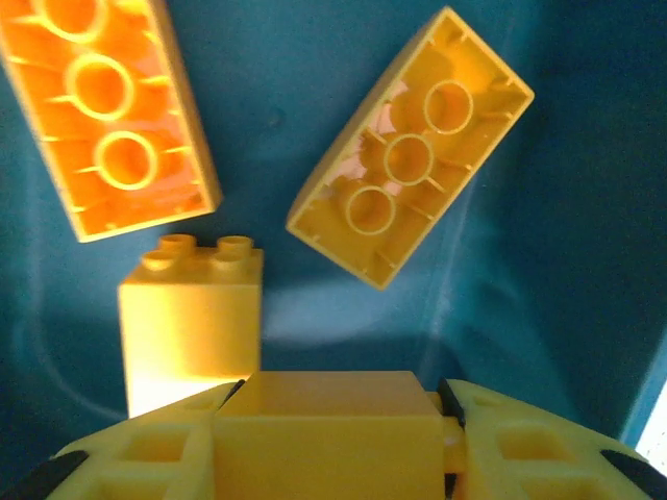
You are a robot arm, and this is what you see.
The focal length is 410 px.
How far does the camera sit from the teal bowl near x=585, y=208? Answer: about 0.10 m
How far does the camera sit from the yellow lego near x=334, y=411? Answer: about 0.06 m
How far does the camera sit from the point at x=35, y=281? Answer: about 0.12 m
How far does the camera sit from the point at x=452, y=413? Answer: about 0.07 m
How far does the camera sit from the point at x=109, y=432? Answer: about 0.06 m
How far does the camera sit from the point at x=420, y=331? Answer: about 0.14 m
